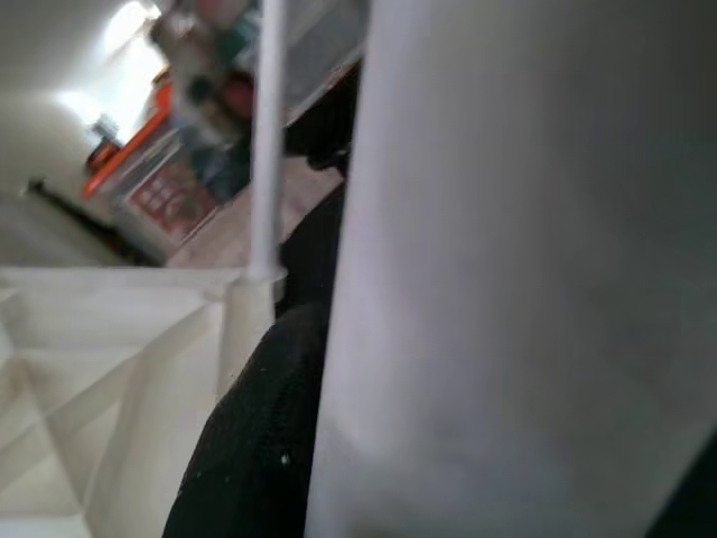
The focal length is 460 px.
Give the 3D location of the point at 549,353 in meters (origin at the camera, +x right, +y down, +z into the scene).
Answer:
(0.023, 0.011, 0.055)

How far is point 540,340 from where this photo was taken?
55mm

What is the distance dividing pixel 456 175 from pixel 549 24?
1.8 centimetres

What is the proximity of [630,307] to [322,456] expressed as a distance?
44 mm

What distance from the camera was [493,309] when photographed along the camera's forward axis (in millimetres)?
55

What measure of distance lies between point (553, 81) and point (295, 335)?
0.171ft

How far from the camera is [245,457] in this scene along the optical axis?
59 millimetres

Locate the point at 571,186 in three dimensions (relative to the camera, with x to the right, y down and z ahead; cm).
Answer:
(2.3, -0.9, 5.0)

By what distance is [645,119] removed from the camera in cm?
4.7

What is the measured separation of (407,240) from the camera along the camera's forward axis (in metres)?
0.058

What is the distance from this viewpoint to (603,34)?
45mm

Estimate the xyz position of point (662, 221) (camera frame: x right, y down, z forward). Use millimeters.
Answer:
(33, -5, 50)

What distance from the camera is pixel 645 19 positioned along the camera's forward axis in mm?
43

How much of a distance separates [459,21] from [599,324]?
1.50 inches

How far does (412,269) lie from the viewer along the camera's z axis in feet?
0.191

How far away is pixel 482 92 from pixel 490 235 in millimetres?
16

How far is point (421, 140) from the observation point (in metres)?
0.055
